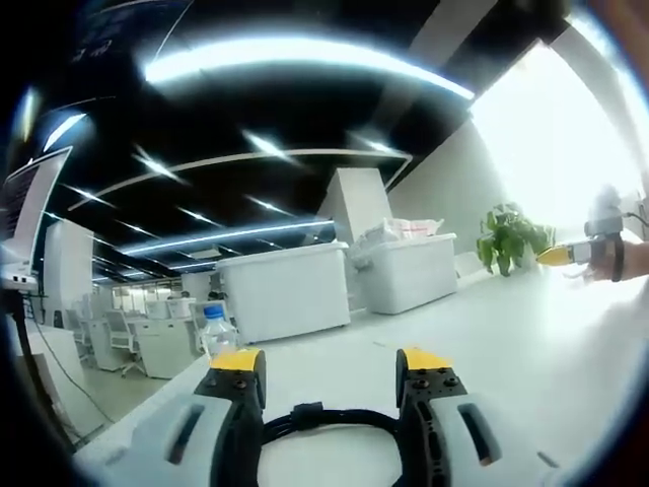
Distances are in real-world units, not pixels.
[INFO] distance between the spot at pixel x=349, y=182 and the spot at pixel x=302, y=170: 0.8 m
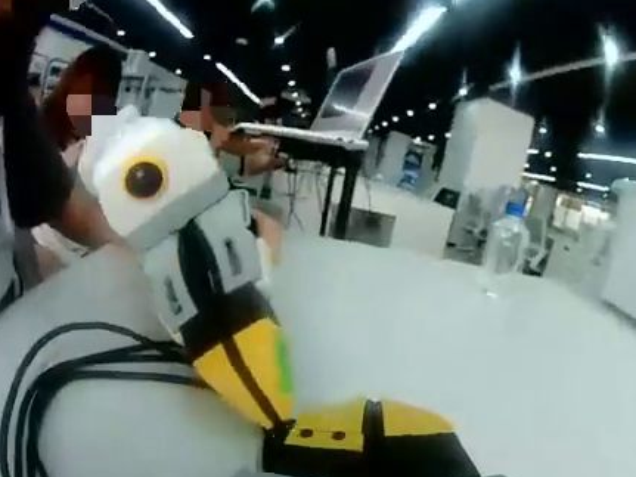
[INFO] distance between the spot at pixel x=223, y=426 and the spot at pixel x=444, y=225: 2.0 m
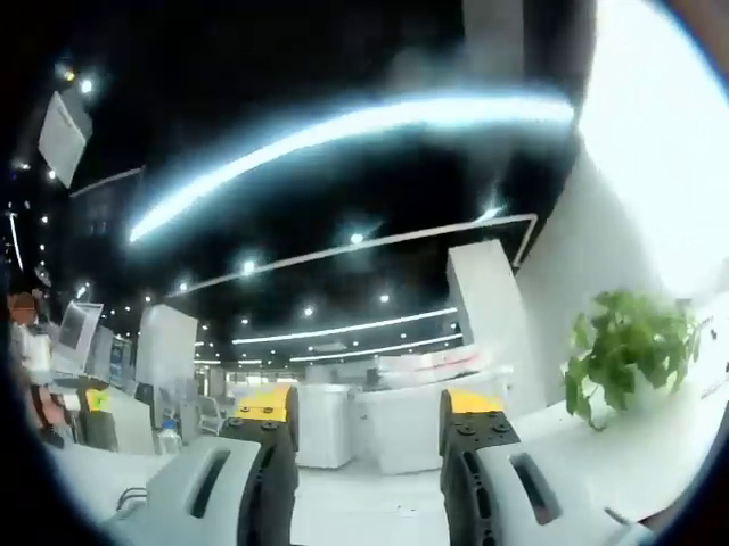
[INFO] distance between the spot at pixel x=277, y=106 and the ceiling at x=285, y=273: 2.5 m
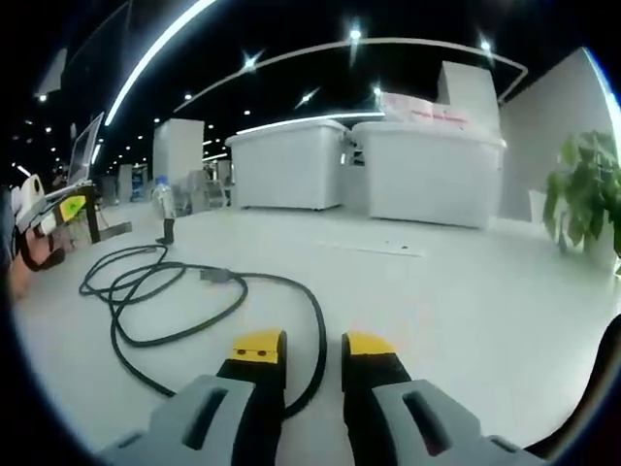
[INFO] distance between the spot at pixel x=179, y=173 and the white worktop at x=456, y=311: 5.1 m
